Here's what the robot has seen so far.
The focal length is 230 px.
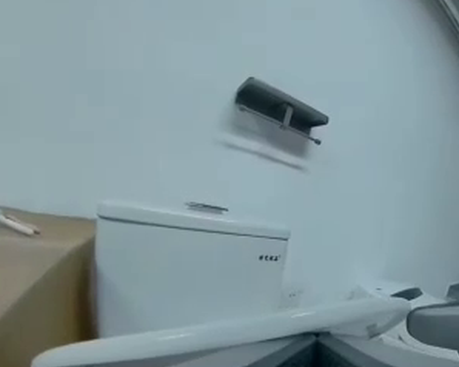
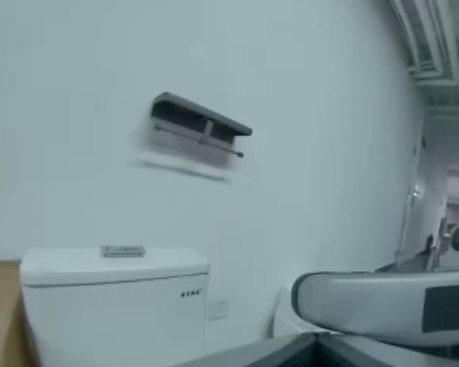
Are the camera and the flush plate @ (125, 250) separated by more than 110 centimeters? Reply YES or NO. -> NO
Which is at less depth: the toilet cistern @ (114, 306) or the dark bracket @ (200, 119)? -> toilet cistern
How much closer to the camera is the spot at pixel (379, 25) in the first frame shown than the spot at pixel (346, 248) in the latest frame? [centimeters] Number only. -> 40.2
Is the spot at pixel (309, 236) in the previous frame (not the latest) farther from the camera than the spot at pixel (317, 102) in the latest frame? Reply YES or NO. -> NO
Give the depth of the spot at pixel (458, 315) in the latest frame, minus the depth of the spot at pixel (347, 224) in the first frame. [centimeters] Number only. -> -77.3
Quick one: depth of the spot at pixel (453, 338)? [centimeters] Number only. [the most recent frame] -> 5.4
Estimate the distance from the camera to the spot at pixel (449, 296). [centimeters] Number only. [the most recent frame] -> 6.1
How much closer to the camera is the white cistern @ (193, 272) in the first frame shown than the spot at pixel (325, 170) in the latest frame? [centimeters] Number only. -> 74.0
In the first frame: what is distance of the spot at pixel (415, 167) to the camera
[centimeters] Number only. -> 100.6
